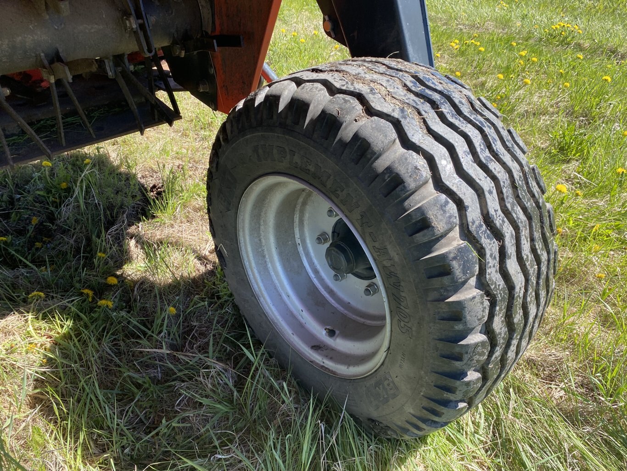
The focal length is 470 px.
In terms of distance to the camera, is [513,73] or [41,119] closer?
[41,119]

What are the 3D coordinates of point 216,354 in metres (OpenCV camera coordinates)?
(-0.41, 0.51, 2.03)

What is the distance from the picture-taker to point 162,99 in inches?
150

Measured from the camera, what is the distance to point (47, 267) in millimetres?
2324

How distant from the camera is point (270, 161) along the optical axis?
1574mm

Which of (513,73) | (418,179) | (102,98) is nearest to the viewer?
(418,179)

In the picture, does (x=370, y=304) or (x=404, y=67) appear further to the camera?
(x=370, y=304)

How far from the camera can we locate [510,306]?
134 centimetres

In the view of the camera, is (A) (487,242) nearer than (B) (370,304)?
Yes

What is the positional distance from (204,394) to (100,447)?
1.30 ft

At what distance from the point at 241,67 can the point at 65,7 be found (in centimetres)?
70

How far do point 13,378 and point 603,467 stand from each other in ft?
7.05

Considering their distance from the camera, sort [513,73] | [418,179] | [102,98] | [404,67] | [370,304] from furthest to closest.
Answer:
[513,73] > [102,98] > [370,304] > [404,67] > [418,179]

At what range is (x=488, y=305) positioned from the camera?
1.27 meters

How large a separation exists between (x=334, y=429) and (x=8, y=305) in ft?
5.15

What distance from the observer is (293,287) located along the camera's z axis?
6.56 ft

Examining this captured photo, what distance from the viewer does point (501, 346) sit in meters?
1.36

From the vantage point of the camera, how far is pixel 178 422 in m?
1.78

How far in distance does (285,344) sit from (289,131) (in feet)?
2.91

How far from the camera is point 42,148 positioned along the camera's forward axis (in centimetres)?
197

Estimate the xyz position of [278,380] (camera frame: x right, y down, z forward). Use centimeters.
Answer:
(-14, 59, 192)

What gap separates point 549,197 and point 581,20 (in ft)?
17.4

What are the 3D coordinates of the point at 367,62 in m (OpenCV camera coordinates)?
(0.18, -0.57, 1.57)
